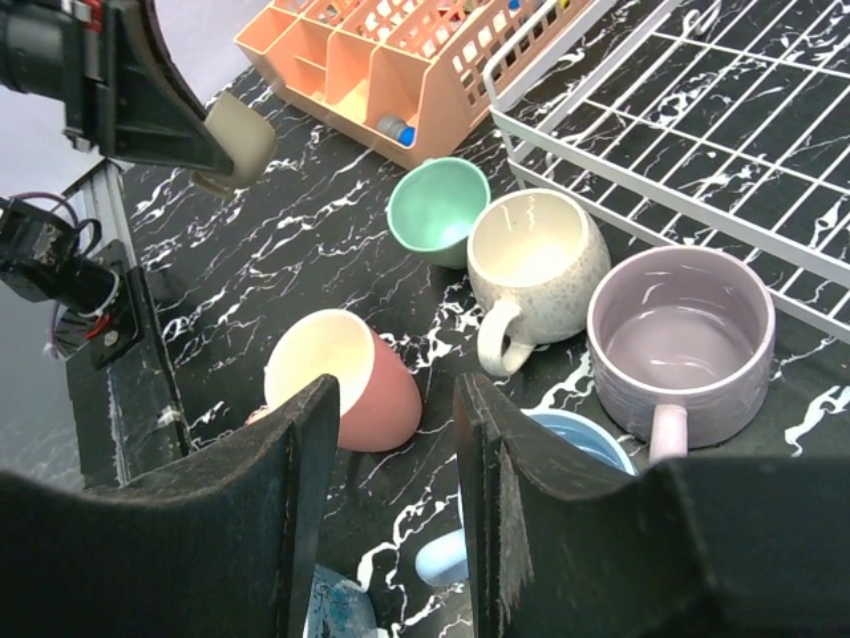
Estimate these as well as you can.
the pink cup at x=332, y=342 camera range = 0.361 meters
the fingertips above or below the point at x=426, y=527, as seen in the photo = above
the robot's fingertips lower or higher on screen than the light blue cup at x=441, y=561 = higher
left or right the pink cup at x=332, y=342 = left
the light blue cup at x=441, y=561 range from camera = 0.275 meters
